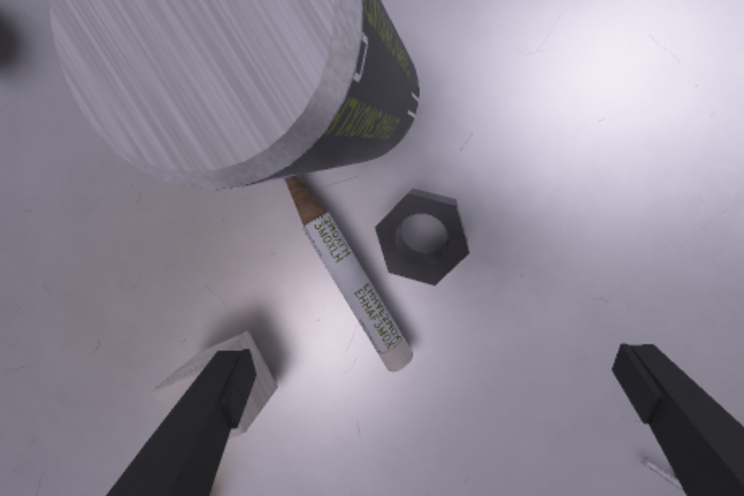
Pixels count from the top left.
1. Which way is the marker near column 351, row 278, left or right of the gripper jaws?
left
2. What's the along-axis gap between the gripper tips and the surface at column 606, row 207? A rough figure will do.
80 millimeters
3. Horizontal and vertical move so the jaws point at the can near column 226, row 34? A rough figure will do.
42 millimeters left, then 85 millimeters up
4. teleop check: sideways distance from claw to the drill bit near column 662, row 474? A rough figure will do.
120 millimeters right
